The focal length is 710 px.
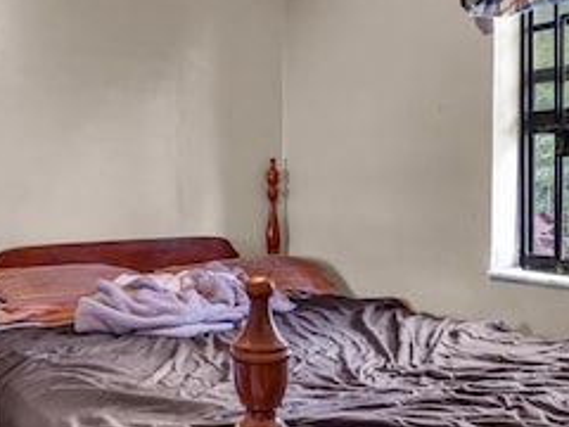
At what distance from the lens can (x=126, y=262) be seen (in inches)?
112

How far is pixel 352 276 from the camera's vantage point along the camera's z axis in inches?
121

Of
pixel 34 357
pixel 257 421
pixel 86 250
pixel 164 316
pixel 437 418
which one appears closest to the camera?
pixel 257 421

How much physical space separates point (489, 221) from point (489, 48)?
57cm

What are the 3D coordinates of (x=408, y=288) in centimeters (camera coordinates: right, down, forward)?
(45, 28, 283)

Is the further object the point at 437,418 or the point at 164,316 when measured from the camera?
the point at 164,316

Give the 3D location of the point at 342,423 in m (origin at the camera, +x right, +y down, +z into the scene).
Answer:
(0.11, 0.42, 1.47)

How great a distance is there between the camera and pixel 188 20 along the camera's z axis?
3.03 metres

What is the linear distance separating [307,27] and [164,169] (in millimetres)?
922

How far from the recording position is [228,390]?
1693 mm

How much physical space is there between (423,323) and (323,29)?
141 cm

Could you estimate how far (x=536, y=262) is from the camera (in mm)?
2528

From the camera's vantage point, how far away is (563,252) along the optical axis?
97.2 inches

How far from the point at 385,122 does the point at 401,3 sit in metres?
0.45

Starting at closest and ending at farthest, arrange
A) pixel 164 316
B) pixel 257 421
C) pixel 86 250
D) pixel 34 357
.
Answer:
pixel 257 421 < pixel 34 357 < pixel 164 316 < pixel 86 250

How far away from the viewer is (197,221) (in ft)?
10.1

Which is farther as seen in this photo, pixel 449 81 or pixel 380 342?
pixel 449 81

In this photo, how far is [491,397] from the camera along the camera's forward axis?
1.66 m

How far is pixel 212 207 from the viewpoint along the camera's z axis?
3.13 metres

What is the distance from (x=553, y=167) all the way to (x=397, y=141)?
0.57 meters

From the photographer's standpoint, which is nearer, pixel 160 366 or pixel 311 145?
pixel 160 366

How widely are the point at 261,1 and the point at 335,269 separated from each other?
49.7 inches

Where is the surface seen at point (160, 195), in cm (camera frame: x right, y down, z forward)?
(-54, -8, 297)
